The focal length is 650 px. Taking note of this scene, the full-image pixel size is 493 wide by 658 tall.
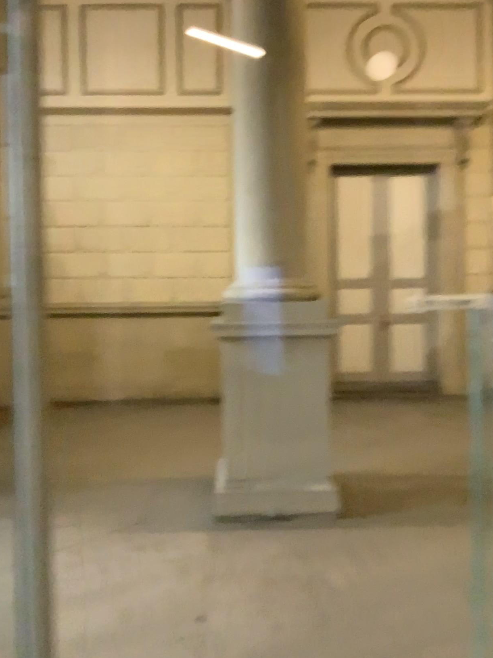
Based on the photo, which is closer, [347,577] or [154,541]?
[347,577]

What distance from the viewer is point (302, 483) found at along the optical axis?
445 cm

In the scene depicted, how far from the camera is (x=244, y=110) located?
4442 mm

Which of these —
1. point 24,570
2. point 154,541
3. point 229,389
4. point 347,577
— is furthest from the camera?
point 229,389

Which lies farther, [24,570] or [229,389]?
[229,389]

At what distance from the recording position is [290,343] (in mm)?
4403

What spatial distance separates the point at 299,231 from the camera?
453 cm

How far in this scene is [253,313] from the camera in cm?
439

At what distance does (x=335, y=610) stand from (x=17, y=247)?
249cm

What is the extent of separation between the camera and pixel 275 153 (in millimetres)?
4451

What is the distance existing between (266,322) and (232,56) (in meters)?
1.84

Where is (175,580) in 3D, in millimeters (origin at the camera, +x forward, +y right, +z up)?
(3507, -376, -1327)

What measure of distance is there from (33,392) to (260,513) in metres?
3.20

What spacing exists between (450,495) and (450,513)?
295 millimetres

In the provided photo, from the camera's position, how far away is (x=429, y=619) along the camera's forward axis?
3.04m

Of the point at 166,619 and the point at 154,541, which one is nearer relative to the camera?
the point at 166,619

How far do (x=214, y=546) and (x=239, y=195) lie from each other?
7.54 ft

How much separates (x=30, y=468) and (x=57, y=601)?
2.16 m

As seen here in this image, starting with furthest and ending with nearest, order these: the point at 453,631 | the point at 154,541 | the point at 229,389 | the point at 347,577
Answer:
1. the point at 229,389
2. the point at 154,541
3. the point at 347,577
4. the point at 453,631

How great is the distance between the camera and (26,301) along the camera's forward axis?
1.42 m

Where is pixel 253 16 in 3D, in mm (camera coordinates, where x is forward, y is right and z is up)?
(4356, 51, 2121)

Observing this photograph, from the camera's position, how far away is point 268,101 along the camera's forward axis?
4.44 m

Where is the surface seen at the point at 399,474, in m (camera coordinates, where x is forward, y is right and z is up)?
(4.94, 1.16, -1.10)
